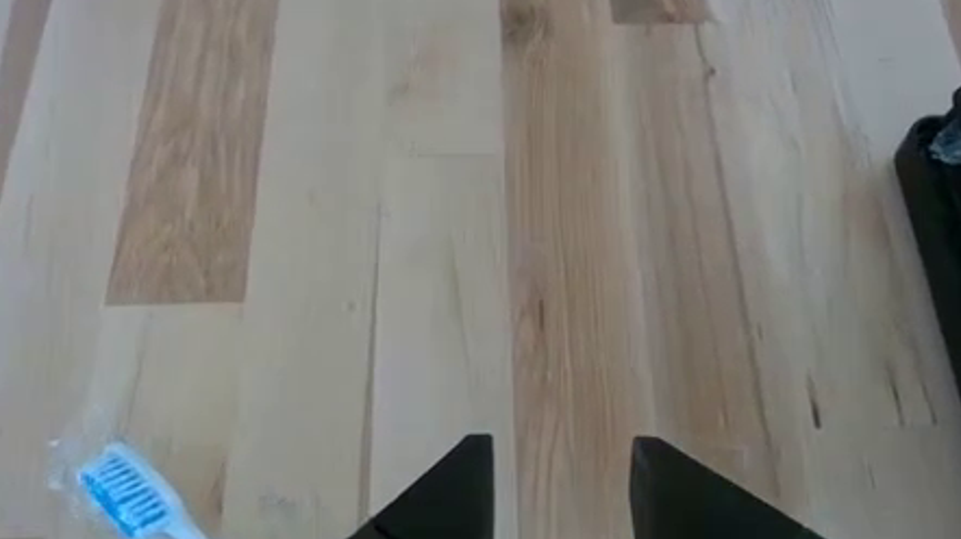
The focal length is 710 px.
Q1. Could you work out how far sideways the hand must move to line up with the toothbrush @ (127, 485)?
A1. 11.3 cm left.

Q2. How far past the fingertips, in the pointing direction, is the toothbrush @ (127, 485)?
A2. 7.3 cm.

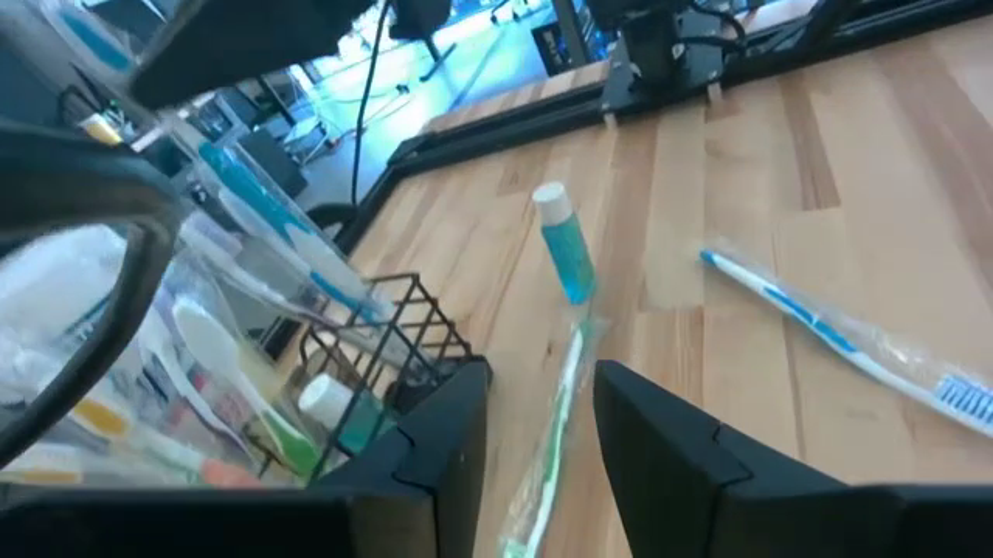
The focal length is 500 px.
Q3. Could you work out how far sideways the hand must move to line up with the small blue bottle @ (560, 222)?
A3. 2.9 cm right.

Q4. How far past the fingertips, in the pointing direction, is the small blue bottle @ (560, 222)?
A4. 22.9 cm.

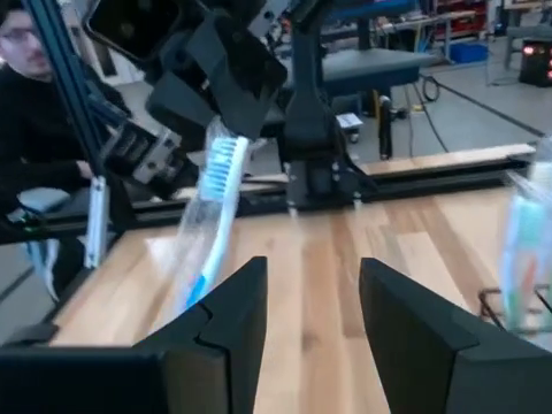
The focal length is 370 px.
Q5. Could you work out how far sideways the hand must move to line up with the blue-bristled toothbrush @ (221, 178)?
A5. 3.5 cm left.

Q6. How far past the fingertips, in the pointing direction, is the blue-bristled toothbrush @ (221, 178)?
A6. 6.1 cm.

